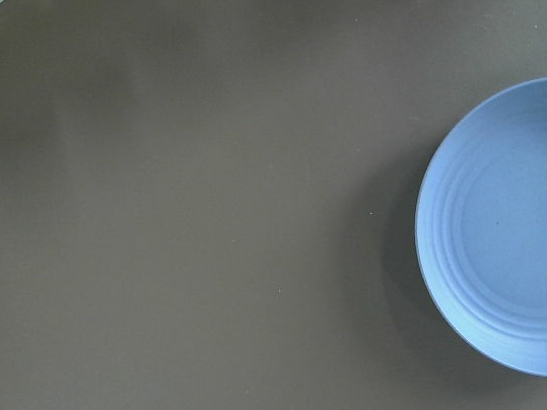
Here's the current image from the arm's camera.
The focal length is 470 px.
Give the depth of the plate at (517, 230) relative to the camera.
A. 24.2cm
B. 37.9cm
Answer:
B. 37.9cm
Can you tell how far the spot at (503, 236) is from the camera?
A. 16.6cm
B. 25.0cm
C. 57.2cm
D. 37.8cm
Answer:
D. 37.8cm
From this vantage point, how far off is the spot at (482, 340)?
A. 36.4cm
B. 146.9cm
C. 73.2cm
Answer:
A. 36.4cm
